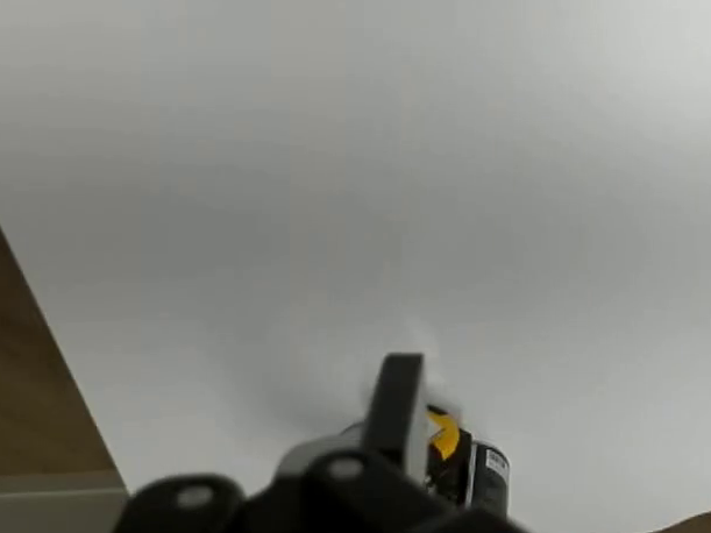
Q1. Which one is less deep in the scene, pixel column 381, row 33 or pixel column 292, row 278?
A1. pixel column 381, row 33

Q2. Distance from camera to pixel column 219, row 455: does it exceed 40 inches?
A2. no

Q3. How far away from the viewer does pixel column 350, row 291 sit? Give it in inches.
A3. approx. 26.3 inches

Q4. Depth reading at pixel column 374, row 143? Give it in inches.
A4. approx. 23.6 inches

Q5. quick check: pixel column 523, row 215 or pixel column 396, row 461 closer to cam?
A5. pixel column 396, row 461

